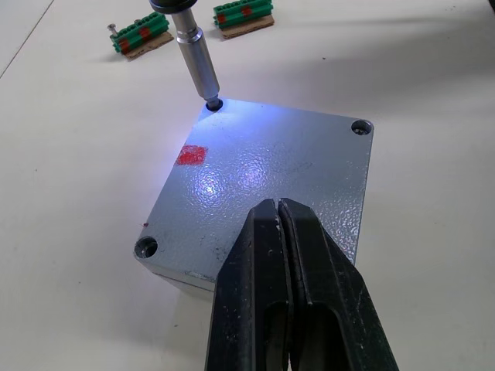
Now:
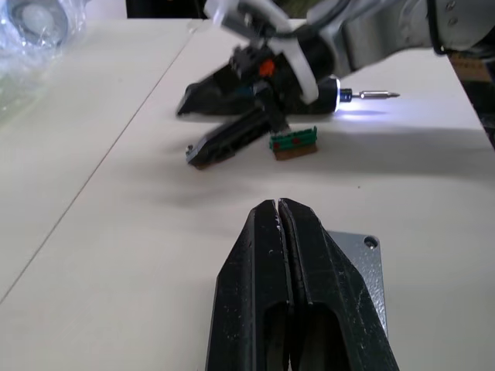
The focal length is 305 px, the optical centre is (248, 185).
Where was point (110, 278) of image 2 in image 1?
[25, 191]
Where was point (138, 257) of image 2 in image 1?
[58, 164]
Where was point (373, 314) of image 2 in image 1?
on the gripper
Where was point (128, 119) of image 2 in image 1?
[40, 12]
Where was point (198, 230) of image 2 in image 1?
[130, 126]
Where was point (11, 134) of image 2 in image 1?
out of view
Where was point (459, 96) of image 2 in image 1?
out of view
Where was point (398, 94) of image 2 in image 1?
out of view
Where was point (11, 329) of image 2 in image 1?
out of view
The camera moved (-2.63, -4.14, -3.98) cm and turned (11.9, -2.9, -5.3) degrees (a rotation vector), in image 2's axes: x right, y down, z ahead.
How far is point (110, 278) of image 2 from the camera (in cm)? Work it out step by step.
Match in image 1: (25, 191)
Lens distortion: small
With the camera's turn undone = (25, 191) rotated by (-11.9, 2.9, 5.3) degrees = (42, 234)
Shift in x = 42 - 110 = -68 px
Pixels from centre = 42 - 248 = -206 px
Depth = (focal length × move right - pixels from centre × move ahead) / shift = (305 × (-2.63) - (-206) × (-3.98)) / (-68) = (-802.15 - 819.88) / (-68) = -1622.03 / (-68) = 23.9 cm
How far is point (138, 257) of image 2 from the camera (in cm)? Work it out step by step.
Match in image 1: (58, 164)
Lens distortion: small
With the camera's turn undone = (58, 164) rotated by (-11.9, 2.9, 5.3) degrees = (78, 211)
Shift in x = 78 - 138 = -60 px
Pixels from centre = 78 - 248 = -170 px
Depth = (focal length × move right - pixels from centre × move ahead) / shift = (305 × (-2.63) - (-170) × (-3.98)) / (-60) = (-802.15 - 676.6) / (-60) = -1478.75 / (-60) = 24.6 cm
